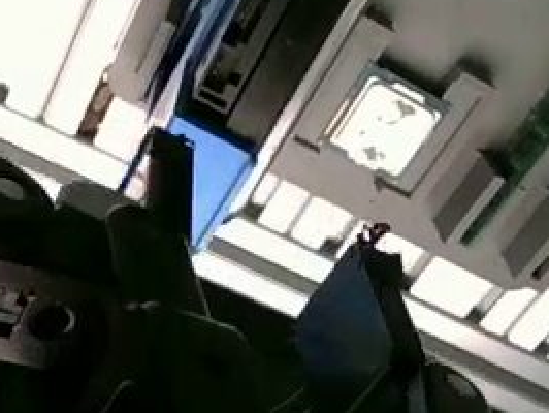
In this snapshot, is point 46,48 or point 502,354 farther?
point 502,354

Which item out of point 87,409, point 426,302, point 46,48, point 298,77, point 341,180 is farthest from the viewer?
point 426,302

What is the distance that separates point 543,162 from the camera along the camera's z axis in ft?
1.055

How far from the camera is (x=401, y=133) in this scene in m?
0.329

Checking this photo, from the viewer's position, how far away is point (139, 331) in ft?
0.300

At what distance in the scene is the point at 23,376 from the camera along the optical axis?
0.329 feet

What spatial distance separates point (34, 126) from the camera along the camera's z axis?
0.339m

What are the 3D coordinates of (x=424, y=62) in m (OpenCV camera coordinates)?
(0.056, -0.054, 0.327)

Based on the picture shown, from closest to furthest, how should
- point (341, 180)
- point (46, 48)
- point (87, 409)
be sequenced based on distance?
point (87, 409) < point (46, 48) < point (341, 180)

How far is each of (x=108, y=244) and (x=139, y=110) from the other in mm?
232

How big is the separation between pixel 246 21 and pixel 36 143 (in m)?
0.196

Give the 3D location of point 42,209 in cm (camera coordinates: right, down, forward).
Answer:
(-3.1, 0.0, 10.7)

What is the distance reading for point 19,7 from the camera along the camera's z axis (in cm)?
31.8

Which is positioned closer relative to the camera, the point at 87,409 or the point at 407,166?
the point at 87,409

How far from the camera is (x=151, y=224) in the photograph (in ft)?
0.393

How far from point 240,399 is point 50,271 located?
3.2 cm

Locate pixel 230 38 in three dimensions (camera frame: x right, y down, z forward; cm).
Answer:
(-1.0, -3.4, 17.3)

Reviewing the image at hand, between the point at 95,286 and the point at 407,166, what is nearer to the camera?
the point at 95,286

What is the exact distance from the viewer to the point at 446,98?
327 millimetres

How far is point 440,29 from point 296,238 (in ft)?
0.351

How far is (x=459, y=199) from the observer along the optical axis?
0.343 m

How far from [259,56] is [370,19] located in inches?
5.67
